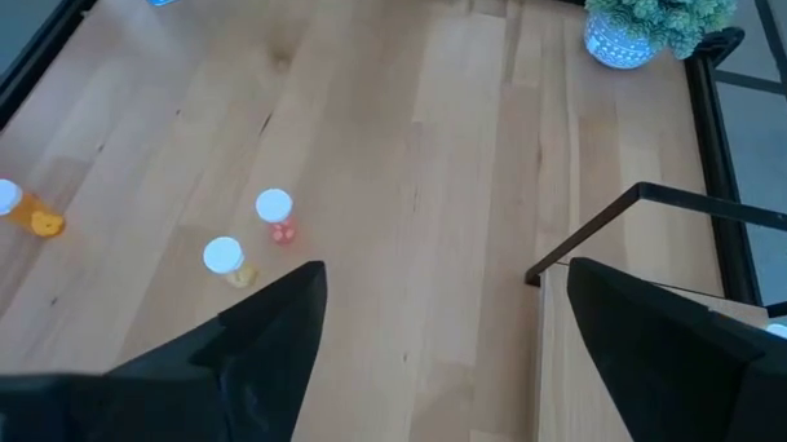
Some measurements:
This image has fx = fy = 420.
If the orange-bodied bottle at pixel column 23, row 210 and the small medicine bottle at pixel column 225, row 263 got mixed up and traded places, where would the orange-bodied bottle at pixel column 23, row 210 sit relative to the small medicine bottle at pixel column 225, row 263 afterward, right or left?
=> right
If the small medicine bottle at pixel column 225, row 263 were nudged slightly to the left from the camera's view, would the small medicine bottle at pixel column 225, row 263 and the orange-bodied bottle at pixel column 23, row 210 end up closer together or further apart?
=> closer together
